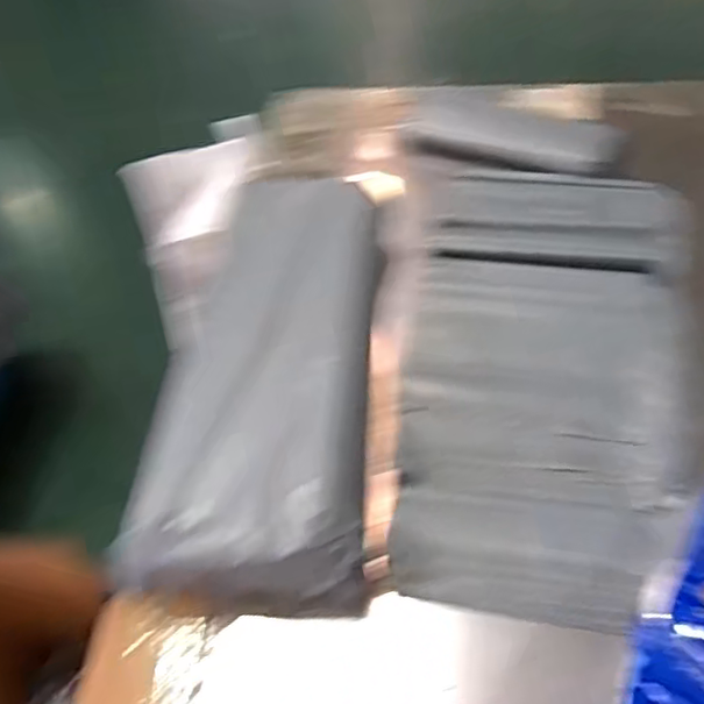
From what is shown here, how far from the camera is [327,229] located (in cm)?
104.8

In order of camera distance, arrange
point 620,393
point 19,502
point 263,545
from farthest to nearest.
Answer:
1. point 19,502
2. point 620,393
3. point 263,545

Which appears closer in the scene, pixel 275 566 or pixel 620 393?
pixel 275 566

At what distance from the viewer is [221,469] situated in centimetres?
76.2

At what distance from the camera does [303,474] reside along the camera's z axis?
74.0cm

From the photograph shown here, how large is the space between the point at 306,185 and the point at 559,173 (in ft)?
1.531

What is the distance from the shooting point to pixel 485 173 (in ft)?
4.262

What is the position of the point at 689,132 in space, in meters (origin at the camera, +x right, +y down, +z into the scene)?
(0.762, -0.497, 1.480)

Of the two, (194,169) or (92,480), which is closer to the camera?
(194,169)

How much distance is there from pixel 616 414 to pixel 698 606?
24.00 inches

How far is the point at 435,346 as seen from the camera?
1037 millimetres

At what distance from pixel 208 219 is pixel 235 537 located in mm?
732

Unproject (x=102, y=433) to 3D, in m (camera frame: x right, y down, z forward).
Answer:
(-0.697, 0.231, 2.125)

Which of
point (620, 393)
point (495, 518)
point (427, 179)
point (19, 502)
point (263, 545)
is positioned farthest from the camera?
point (19, 502)

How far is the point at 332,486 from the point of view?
2.473 feet

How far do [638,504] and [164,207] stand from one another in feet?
3.586

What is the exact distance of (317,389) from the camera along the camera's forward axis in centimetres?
80.9

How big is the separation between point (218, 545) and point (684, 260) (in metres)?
0.785

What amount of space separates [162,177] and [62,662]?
897mm

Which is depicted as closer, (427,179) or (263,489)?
(263,489)

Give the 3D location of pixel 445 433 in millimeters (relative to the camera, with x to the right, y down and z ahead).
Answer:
(120, 101, 867)

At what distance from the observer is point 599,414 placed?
91.6cm

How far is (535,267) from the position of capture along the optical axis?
1.050 metres
